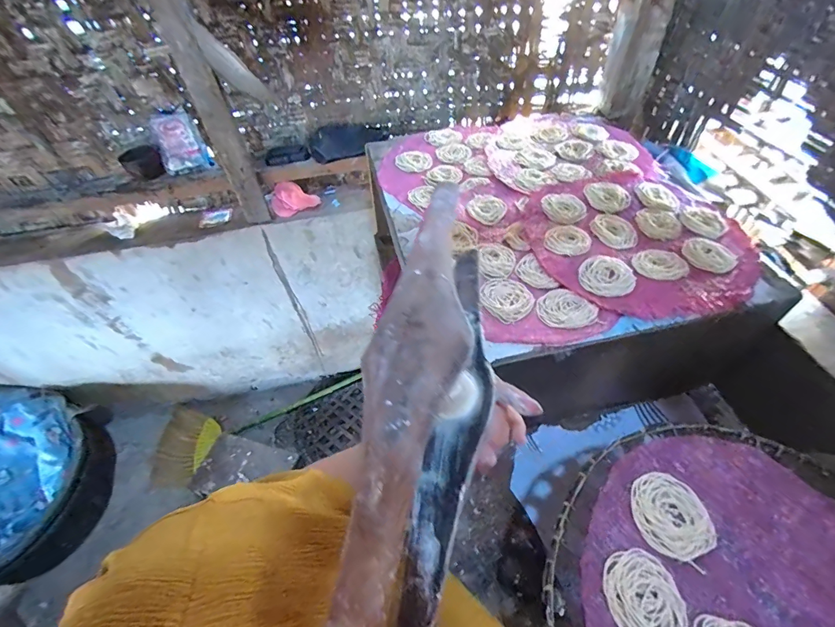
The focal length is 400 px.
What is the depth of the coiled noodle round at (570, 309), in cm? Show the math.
Opposite edges: (535, 306), (598, 311)
True size ≈ 8.7 cm
Size in the image = √((598 - 535)² + (311 - 306)²) = 63 px
Distance = focal length × true size / size in the image = 400 × 8.7 / 63 = 55.2 cm
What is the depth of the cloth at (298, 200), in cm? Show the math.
Opposite edges: (270, 201), (321, 201)
True size ≈ 13.6 cm
Size in the image = 321 - 270 = 51 px
Distance = focal length × true size / size in the image = 400 × 13.6 / 51 = 106.7 cm
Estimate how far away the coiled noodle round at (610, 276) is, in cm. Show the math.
Opposite edges: (577, 277), (636, 278)
True size ≈ 8.5 cm
Size in the image = √((636 - 577)² + (278 - 277)²) = 59 px
Distance = focal length × true size / size in the image = 400 × 8.5 / 59 = 57.6 cm
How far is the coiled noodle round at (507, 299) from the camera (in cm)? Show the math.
Opposite edges: (480, 300), (535, 300)
True size ≈ 7.6 cm
Size in the image = 535 - 480 = 55 px
Distance = focal length × true size / size in the image = 400 × 7.6 / 55 = 55.3 cm
